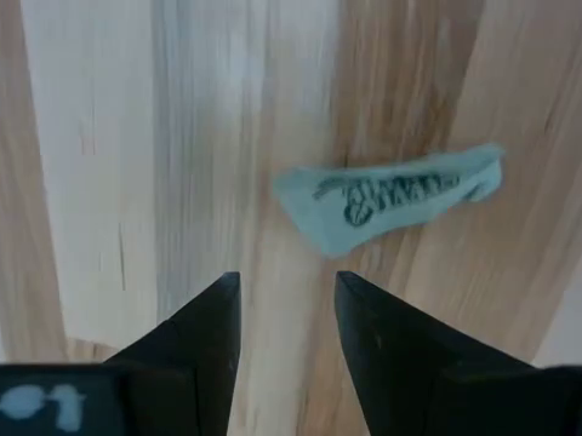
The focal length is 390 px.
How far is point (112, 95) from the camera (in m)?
0.123
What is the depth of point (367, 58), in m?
0.104
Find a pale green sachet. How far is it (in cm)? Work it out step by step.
Position in the image: (346, 204)
Edges: (290, 215), (494, 189)
Size in pixels = √((494 - 290)² + (215 - 189)²) = 206 px
Actual size ≈ 5.7 cm
Depth = focal length · actual size / size in pixels = 390 · 5.7 / 206 = 10.8 cm
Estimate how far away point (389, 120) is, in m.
0.108
